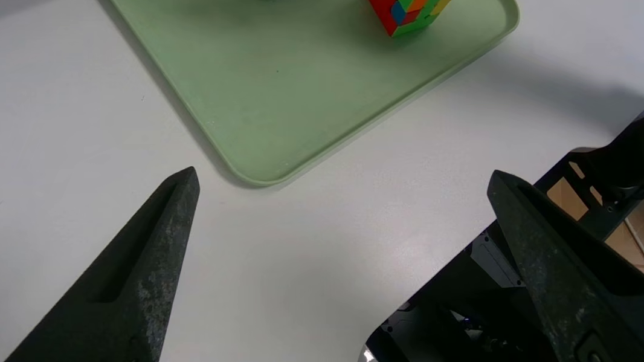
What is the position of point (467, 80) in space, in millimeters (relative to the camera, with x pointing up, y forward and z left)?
(105, 412, -151)

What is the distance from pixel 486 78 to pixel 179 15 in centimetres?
31.1

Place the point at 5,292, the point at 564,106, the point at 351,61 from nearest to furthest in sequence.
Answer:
the point at 5,292
the point at 351,61
the point at 564,106

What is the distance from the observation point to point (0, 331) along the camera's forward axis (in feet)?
0.79

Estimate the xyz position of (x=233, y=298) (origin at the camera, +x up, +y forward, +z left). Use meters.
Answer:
(-0.088, 0.288, 0.066)

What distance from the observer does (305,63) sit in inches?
14.12

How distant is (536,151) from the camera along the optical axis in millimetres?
414

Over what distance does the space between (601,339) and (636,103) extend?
535mm

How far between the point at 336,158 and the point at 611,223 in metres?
0.46

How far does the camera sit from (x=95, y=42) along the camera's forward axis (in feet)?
1.02

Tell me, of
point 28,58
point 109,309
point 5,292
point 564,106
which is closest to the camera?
point 109,309

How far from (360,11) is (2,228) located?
0.35 meters

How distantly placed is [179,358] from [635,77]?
23.47 inches

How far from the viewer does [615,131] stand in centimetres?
45.7

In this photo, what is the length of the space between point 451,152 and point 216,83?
22.7cm

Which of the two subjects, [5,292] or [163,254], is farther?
[5,292]

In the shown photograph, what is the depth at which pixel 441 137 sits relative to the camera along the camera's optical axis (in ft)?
1.25

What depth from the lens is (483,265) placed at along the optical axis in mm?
449

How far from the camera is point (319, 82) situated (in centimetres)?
35.8

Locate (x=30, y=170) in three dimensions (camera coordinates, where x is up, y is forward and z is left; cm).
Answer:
(0.7, 27.2, 20.8)

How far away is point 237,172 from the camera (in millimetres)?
306

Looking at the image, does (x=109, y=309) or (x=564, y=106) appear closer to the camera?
(x=109, y=309)

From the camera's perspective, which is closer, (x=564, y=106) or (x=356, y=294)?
(x=356, y=294)
